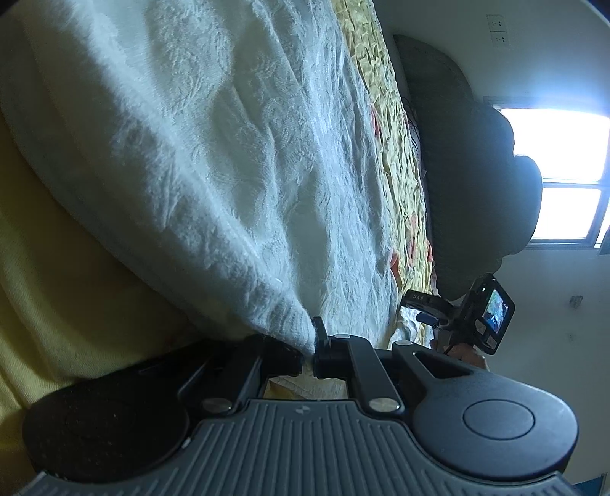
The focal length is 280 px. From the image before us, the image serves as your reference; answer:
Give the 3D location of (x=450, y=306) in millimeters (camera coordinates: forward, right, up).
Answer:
(346, 202, -70)

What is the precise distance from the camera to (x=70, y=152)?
0.146 feet

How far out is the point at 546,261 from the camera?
61.75 inches

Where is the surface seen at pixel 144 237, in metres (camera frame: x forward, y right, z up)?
(0.064, -0.040, 0.005)

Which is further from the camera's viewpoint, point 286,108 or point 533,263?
point 533,263

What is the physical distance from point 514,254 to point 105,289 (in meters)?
2.289

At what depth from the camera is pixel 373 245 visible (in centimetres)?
28.5

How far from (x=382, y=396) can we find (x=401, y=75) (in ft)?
4.793

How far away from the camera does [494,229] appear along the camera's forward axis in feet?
5.093

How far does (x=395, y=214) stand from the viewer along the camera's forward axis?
41.7 cm

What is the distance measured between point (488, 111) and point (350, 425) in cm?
156.7

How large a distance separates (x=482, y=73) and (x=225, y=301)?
1537mm

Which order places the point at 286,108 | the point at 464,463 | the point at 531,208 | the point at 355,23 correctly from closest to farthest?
the point at 464,463
the point at 286,108
the point at 355,23
the point at 531,208

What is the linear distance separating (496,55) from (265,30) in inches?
58.57

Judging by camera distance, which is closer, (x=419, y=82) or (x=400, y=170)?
(x=400, y=170)

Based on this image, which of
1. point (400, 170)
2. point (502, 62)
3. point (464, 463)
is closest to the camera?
point (464, 463)

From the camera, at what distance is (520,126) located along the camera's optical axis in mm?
1082

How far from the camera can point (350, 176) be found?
0.723ft

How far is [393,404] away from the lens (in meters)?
0.061

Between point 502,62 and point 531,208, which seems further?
point 531,208

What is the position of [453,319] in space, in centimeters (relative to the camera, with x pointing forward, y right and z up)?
(33.1, 19.9, -8.4)

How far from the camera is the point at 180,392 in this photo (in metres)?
0.062

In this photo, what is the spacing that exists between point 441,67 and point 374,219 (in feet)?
4.185
